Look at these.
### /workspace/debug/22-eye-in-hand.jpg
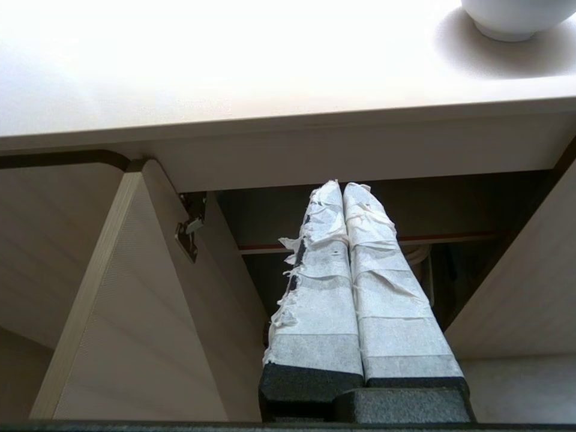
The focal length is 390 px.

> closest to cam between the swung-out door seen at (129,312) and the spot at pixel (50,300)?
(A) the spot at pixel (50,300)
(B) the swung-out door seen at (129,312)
(B)
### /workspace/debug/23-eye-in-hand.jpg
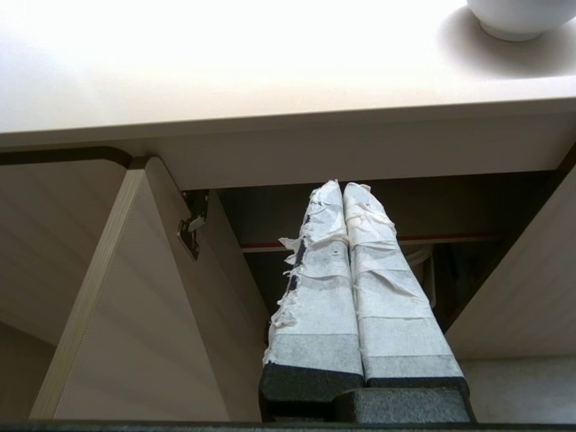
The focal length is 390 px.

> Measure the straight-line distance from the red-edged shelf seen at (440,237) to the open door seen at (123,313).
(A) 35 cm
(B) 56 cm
(B)
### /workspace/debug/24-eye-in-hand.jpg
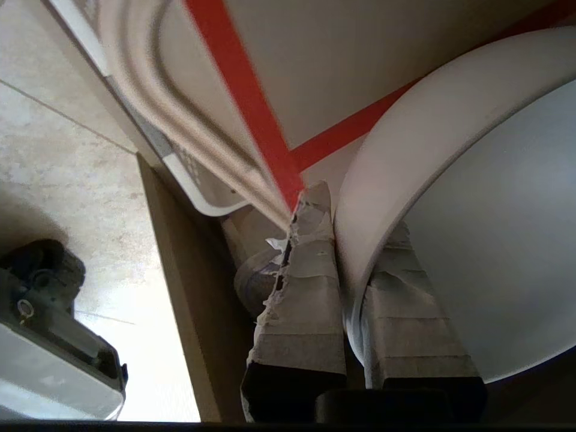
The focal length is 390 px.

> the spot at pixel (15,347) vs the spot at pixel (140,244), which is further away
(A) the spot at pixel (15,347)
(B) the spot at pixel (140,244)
(B)
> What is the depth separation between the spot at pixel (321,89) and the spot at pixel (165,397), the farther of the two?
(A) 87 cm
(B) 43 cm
(A)
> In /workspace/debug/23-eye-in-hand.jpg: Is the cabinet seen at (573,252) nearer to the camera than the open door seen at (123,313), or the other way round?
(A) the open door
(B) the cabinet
(A)
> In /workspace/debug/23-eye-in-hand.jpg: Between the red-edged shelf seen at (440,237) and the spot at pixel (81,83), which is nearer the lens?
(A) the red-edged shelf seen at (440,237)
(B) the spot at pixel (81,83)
(B)
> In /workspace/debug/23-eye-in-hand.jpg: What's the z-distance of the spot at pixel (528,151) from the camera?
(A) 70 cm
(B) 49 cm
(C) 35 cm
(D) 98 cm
(C)
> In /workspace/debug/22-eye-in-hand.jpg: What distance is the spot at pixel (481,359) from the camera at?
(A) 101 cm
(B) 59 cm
(A)
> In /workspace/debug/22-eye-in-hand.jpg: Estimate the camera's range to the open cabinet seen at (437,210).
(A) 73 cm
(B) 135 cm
(A)
